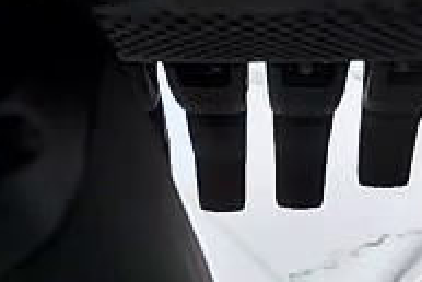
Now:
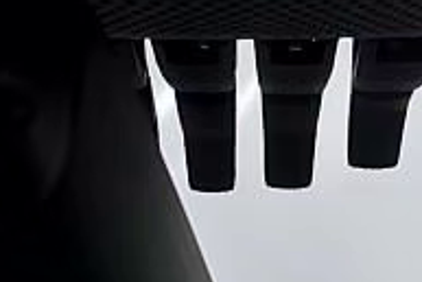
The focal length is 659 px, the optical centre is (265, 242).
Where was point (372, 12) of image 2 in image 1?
on the gripper
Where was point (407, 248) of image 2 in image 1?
out of view
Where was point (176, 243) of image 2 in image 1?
on the gripper
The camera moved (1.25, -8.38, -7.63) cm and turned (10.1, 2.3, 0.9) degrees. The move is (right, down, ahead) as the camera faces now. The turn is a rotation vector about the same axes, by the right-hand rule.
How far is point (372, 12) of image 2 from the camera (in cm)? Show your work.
Same point in image 1: it moves with the camera, so can't triangulate
Estimated depth ≈ 7.0 cm
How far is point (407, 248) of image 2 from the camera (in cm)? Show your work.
Same point in image 1: out of view, so can't triangulate
Estimated depth ≈ 56.2 cm
